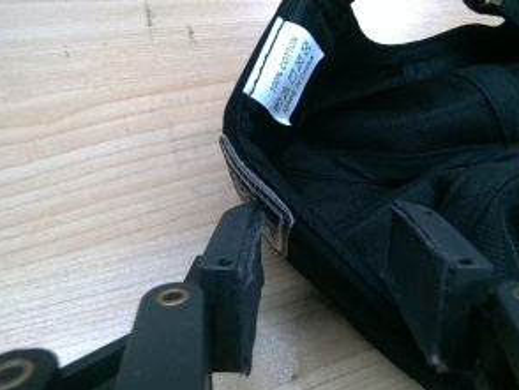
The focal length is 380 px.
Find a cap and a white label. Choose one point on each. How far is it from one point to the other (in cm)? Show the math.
Cap: at (484, 133), depth ~ 15.3 cm
White label: at (285, 59), depth ~ 11.1 cm
Gap across the image ~ 8.1 cm
Depth gap = 15.3 - 11.1 = 4.2 cm
Total distance = sqrt(gap across the image**2 + depth gap**2) = sqrt(8.1**2 + 4.2**2) = 9.1 cm
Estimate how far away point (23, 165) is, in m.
0.158
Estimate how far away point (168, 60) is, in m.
0.197
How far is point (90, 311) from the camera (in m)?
0.132
